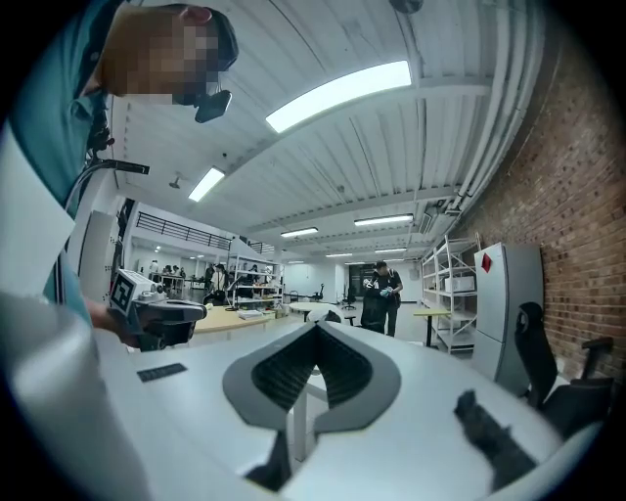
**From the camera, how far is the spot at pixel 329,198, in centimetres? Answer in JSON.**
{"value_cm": 282}

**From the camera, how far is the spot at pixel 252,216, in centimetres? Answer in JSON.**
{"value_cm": 373}

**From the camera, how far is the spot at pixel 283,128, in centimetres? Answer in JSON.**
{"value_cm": 107}

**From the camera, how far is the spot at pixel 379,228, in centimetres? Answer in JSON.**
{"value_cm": 416}

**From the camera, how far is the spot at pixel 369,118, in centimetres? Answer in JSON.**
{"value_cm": 120}

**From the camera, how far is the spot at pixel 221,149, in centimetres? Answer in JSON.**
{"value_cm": 156}

